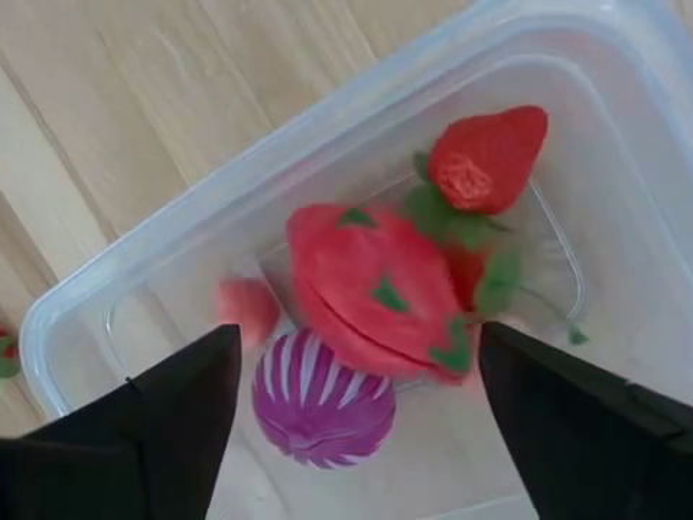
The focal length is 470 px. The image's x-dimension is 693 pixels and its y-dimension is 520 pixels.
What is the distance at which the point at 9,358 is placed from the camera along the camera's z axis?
0.240 metres

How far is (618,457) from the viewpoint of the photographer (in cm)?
6.5

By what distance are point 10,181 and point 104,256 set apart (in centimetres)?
15.3

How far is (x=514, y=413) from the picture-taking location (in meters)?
0.092

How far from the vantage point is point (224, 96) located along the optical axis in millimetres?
183

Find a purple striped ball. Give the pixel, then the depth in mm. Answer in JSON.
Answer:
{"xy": [322, 393], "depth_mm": 160}

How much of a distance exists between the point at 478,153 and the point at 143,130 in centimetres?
14.0

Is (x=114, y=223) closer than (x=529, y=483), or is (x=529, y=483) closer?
(x=529, y=483)

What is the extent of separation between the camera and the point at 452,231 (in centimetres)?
14.8

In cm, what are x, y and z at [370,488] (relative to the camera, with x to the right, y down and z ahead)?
(1.1, 10.6, 21.6)

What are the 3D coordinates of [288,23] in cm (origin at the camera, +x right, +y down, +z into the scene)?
(-2.2, -8.7, 17.1)

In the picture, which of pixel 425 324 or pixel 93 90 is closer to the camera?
pixel 425 324

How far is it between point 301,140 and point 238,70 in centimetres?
10.2

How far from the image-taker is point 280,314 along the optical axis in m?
0.198

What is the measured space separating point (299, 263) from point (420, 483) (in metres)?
0.131

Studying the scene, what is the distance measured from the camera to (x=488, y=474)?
20.0 cm

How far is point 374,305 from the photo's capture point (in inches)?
5.02

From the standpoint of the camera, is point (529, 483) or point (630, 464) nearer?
point (630, 464)
